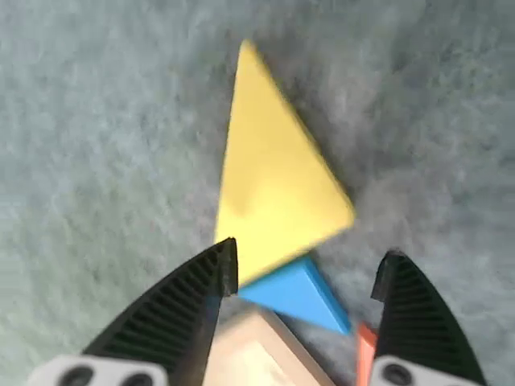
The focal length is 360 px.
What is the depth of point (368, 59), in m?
0.117
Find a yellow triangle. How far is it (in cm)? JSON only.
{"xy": [283, 201], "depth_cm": 12.9}
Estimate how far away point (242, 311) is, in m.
0.157
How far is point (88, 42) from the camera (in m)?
0.143
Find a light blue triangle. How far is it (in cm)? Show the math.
Location: (295, 291)
Edges: (292, 316), (311, 259)
Size in the image = sqrt((311 - 292)^2 + (316 - 259)^2) = 60 px
Real size: about 2.4 cm
Depth = focal length * real size / size in the image = 360 * 2.4 / 60 = 14.4 cm
